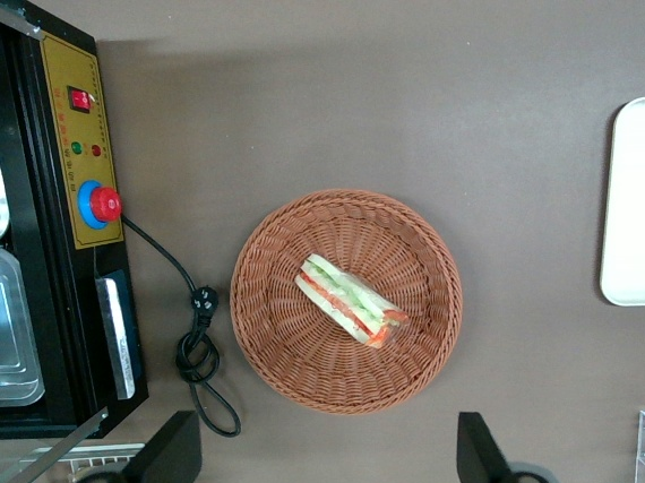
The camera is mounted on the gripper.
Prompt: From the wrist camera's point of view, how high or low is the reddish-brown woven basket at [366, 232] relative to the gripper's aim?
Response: up: 1.6 inches

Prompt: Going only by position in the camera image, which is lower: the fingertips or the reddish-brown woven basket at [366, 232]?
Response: the fingertips

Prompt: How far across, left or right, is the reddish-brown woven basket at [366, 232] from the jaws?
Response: right: 0.6 inches

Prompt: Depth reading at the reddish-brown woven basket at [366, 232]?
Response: around 22.5 inches

